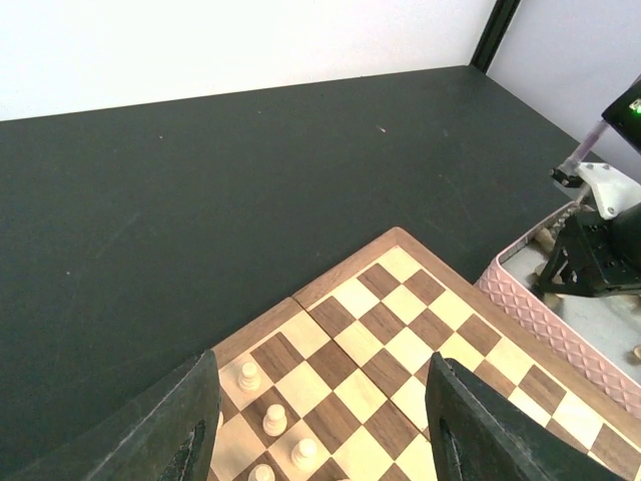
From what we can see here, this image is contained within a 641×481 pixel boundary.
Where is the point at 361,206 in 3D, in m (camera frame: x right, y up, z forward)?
(0.045, 0.041, 0.453)

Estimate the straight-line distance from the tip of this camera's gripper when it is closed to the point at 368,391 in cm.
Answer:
20.9

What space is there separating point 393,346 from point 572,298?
0.223 metres

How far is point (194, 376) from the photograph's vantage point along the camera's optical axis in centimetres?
7.9

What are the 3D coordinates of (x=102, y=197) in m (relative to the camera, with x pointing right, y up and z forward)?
(-0.229, 0.047, 0.406)

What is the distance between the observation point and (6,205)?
0.382 meters

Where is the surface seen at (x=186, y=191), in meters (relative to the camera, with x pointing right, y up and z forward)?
(-0.148, 0.056, 0.429)

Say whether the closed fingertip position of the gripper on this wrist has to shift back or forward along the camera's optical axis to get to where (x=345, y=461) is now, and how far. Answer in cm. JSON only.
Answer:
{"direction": "forward", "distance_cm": 16.0}

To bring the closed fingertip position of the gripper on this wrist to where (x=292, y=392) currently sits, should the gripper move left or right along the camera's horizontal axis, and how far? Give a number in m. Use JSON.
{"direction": "left", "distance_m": 0.022}

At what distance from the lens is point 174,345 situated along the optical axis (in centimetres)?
31.5

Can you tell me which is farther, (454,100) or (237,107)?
(454,100)

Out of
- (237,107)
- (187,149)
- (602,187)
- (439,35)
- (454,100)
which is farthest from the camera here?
(439,35)

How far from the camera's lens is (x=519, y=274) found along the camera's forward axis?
1.361ft

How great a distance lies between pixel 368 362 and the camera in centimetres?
30.3

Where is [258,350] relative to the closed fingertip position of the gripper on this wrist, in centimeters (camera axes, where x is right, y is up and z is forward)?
(-4.8, -4.8, 20.1)

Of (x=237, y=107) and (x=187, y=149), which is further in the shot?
(x=237, y=107)

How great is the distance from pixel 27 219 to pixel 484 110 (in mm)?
646

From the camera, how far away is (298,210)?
0.434 m

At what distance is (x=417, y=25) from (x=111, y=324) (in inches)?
25.86

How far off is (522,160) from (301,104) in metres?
0.331

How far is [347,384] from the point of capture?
29.0 cm

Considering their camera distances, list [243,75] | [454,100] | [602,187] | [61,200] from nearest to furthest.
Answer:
[602,187] < [61,200] < [243,75] < [454,100]

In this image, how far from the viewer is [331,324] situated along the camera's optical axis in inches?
12.59

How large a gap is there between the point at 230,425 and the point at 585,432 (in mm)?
261

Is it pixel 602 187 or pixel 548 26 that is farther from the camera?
pixel 548 26

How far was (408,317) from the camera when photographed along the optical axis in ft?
1.100

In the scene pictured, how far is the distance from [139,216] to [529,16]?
2.399 ft
